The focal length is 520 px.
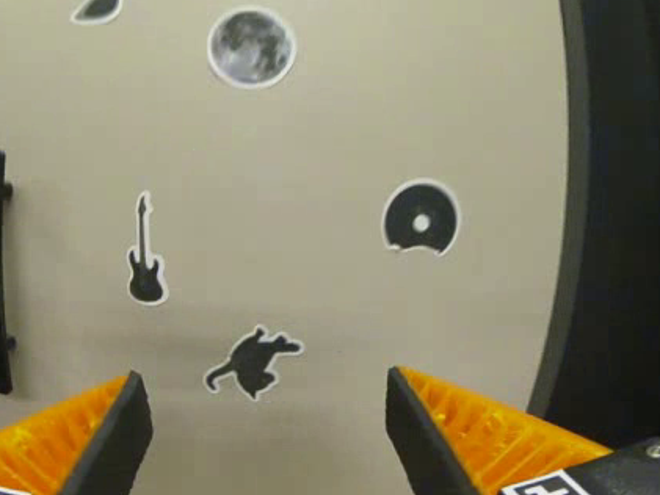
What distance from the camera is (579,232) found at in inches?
11.42

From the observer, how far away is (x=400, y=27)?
0.847ft

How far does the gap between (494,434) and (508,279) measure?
0.618 feet

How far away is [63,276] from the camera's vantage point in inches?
10.30

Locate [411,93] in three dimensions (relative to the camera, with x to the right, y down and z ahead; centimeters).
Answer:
(4.7, -9.5, 26.5)

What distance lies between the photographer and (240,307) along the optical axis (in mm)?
275

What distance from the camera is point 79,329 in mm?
269

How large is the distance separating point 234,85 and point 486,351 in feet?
0.765

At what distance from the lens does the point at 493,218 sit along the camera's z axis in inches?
11.15

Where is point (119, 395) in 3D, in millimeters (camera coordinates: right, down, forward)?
(-61, 54, 138)

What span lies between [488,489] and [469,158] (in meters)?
0.218

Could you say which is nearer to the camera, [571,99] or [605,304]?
[571,99]

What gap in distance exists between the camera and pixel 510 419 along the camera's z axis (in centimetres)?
12.0

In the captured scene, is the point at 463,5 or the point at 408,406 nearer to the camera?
the point at 408,406

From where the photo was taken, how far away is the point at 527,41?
26.8cm

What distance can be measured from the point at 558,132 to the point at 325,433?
0.251 m

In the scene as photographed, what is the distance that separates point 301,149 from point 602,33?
1052 millimetres

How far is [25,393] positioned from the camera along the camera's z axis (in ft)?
0.912

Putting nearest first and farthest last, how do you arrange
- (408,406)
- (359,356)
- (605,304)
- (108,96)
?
1. (408,406)
2. (108,96)
3. (359,356)
4. (605,304)

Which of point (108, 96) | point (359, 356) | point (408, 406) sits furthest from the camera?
point (359, 356)

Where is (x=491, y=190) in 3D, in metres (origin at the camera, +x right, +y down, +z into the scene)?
(0.094, -0.034, 0.280)

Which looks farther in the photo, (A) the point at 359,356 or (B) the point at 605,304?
(B) the point at 605,304

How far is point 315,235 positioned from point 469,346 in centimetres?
12.4
